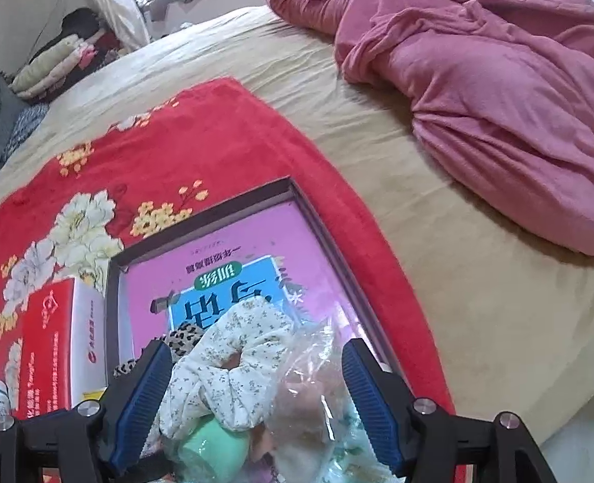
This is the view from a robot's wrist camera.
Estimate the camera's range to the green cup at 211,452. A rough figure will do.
Estimated at 15 centimeters.
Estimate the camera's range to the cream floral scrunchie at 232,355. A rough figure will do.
Estimated at 20 centimeters.
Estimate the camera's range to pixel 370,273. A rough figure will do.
Estimated at 26 centimeters.
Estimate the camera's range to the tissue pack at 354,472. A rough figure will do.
Estimated at 12 centimeters.
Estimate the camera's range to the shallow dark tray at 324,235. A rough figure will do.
Estimated at 29 centimeters.
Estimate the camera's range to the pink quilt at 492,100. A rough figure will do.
Estimated at 25 centimeters.
